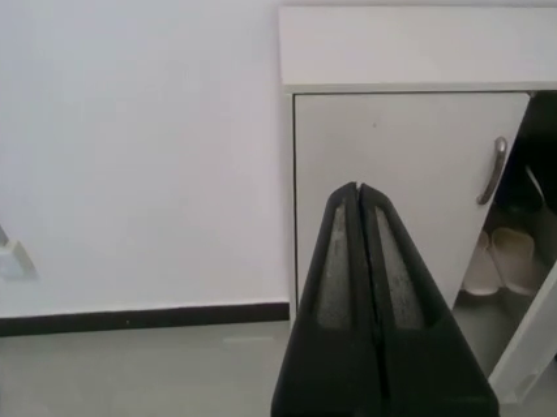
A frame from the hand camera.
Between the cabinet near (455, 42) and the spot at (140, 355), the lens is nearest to the cabinet near (455, 42).
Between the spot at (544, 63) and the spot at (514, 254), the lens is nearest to the spot at (544, 63).
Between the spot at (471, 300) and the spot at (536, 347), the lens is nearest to the spot at (536, 347).
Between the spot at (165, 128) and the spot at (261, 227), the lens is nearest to the spot at (165, 128).
